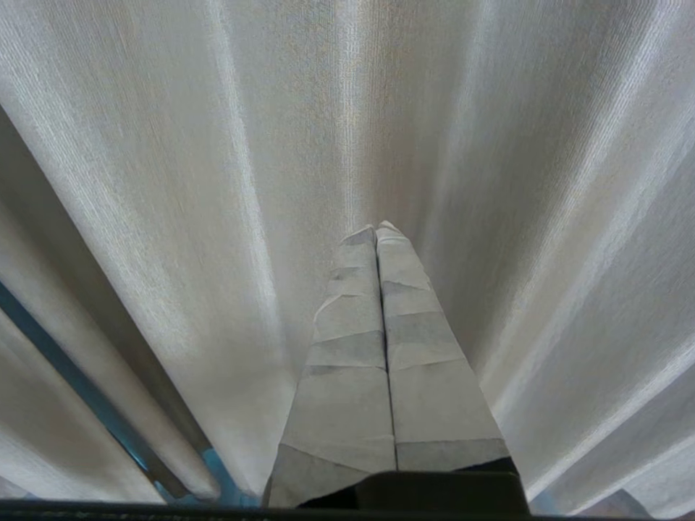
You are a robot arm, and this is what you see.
Of the spot at x=332, y=168 and the spot at x=150, y=55, the camera is farther from the spot at x=332, y=168.
The camera is separated from the curtains located at x=124, y=180 by 0.504 m.
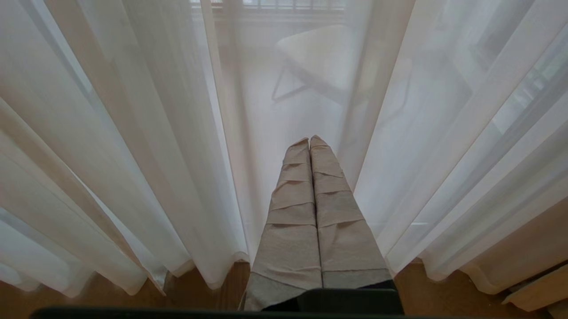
The camera is separated from the spot at x=133, y=293 by 1.014 m.
